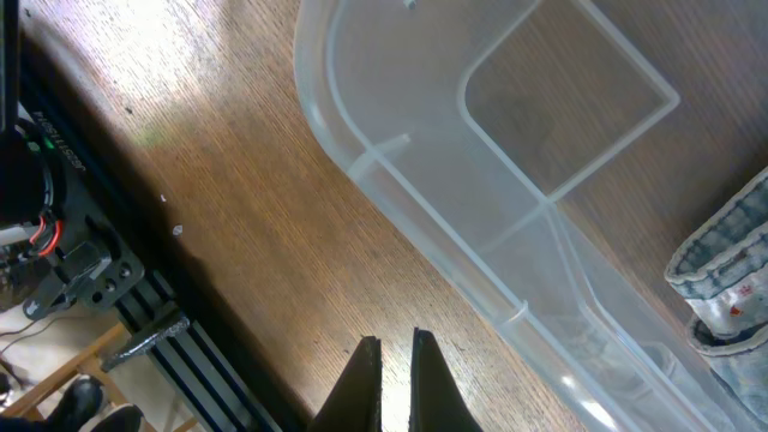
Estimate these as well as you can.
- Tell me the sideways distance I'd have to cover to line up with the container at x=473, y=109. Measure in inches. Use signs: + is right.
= +1.8
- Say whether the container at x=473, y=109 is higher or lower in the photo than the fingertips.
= higher
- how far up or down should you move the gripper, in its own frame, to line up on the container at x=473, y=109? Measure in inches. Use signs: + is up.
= +1.5
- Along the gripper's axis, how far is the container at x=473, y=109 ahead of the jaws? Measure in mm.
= 131
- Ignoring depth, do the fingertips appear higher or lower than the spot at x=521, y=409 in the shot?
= higher
